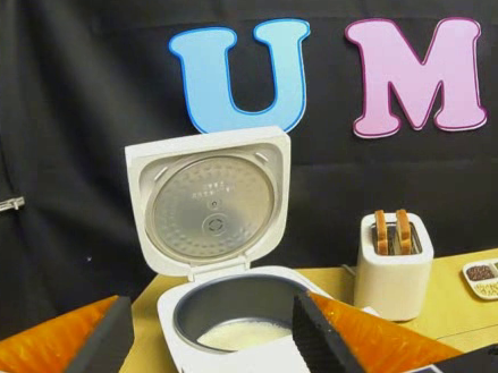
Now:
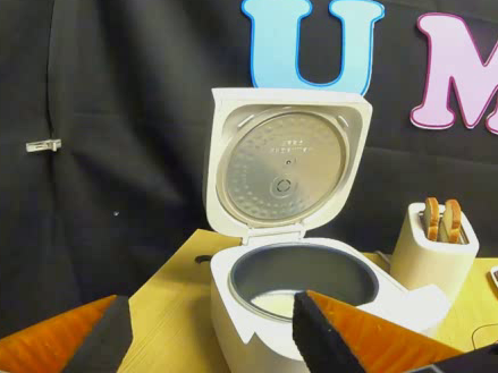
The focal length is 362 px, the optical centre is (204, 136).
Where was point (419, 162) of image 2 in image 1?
[370, 172]
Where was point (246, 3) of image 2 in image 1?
[173, 43]
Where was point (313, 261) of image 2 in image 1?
[260, 291]
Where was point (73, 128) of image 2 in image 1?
[32, 185]
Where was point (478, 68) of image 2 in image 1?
[416, 68]
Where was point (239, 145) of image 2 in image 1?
[160, 196]
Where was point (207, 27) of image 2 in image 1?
[140, 72]
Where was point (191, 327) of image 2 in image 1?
[153, 361]
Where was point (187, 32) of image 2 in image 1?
[121, 78]
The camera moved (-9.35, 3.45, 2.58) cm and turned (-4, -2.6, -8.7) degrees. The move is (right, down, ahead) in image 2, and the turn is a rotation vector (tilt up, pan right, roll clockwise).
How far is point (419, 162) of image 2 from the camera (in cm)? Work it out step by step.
Same point in image 1: (370, 172)
Lens distortion: too large to triangulate
Depth by eye: about 74.0 cm
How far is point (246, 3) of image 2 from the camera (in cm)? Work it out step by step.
Same point in image 1: (173, 43)
Lens distortion: too large to triangulate
Depth by eye: about 80.3 cm
